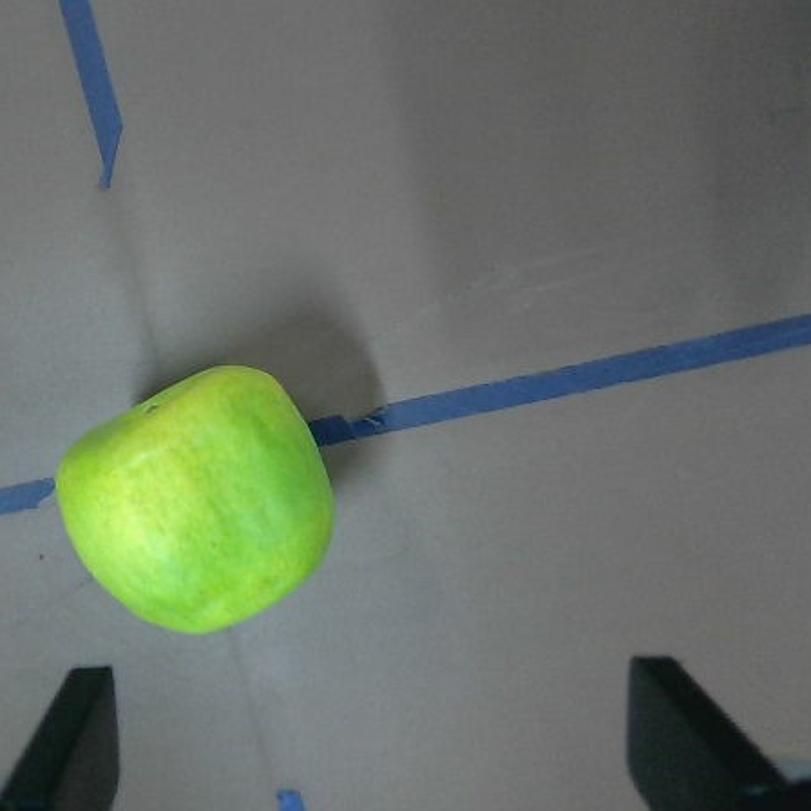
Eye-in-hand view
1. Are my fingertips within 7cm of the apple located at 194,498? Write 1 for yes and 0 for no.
0
